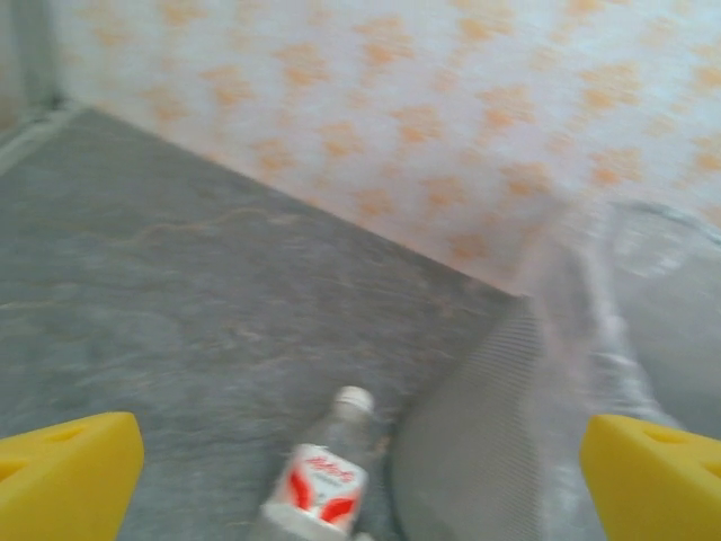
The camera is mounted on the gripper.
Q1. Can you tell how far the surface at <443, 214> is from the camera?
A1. 57.2 cm

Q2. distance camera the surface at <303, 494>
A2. 32.1 cm

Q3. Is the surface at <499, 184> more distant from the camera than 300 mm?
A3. yes

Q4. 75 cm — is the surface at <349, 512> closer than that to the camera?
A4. yes

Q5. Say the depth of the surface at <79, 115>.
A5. 52.5 cm

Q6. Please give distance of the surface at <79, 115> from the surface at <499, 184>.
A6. 50.8 cm

